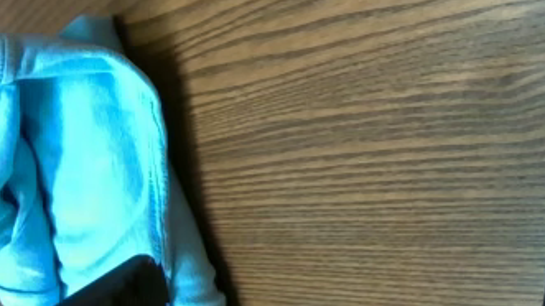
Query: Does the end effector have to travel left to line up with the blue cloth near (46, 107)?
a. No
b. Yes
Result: b. Yes
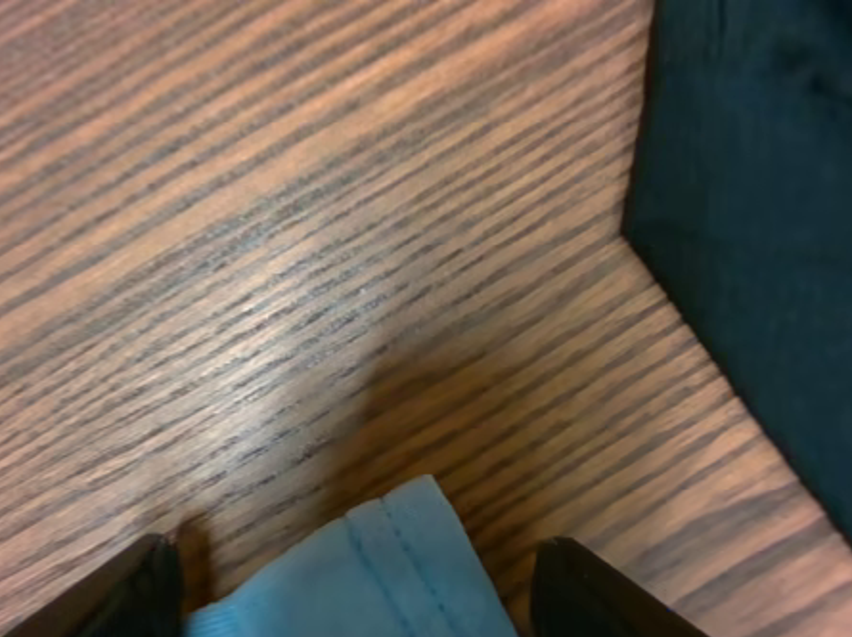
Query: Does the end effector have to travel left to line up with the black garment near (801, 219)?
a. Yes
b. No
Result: b. No
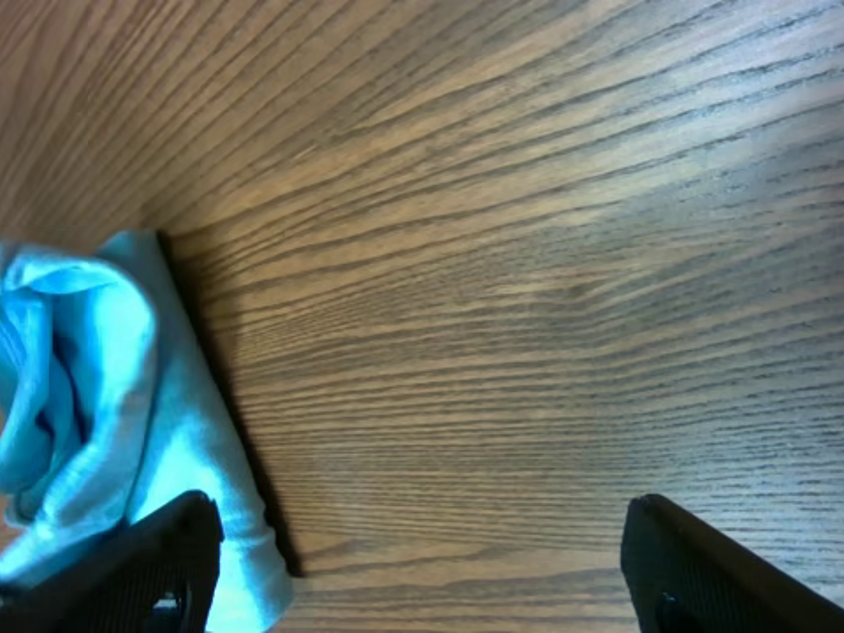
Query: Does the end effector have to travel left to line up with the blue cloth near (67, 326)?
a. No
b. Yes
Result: b. Yes
